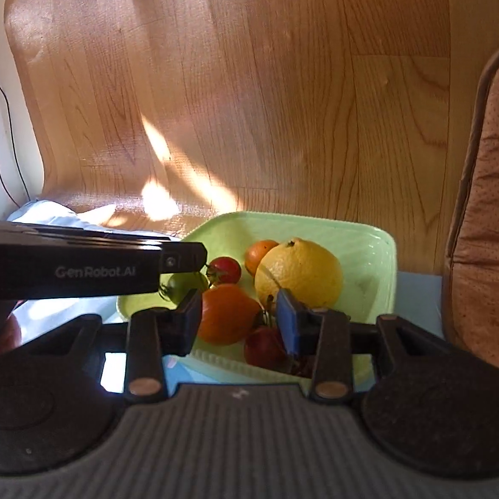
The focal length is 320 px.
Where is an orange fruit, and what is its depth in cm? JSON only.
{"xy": [250, 254], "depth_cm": 28.0}
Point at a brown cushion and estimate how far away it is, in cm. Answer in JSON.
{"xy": [486, 298], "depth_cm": 20.5}
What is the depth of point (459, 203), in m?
0.25
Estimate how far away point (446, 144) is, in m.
0.24
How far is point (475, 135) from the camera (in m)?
0.21
